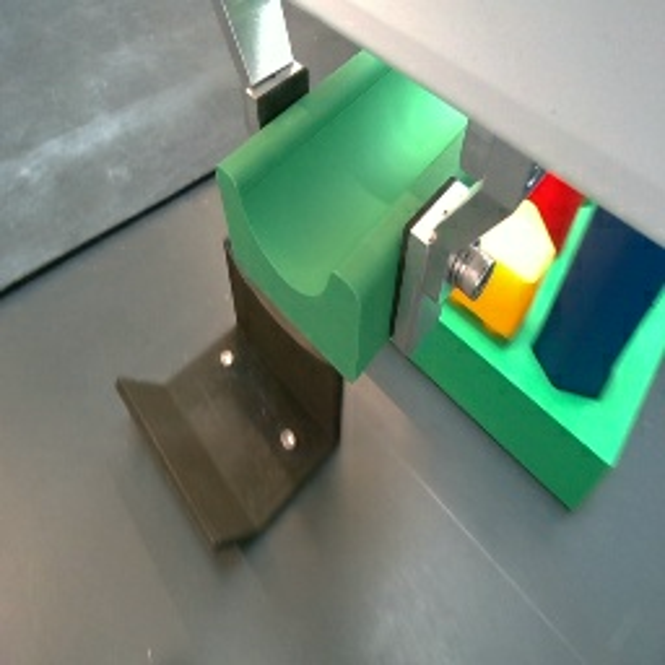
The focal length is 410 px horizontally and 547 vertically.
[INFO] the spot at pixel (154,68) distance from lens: 17.3 inches.
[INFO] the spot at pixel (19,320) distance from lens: 14.0 inches.
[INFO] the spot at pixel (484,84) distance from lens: 2.7 inches.
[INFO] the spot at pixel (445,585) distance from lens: 9.8 inches.
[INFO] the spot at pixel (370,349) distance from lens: 5.0 inches.
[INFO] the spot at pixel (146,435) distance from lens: 10.2 inches.
